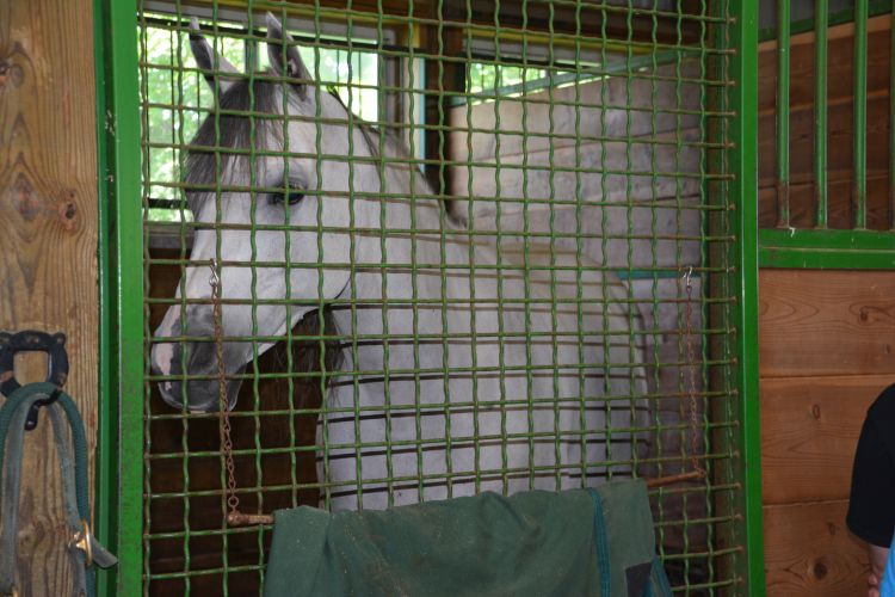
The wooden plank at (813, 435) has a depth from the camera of 2.35 metres.
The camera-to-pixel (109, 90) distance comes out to 1.75 metres.
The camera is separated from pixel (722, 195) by 2.21 metres.
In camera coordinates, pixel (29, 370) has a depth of 1.73 metres.
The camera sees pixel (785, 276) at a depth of 2.32 metres.
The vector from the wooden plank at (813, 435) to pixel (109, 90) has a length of 1.31 metres.
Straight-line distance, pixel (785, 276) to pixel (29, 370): 1.25 metres.
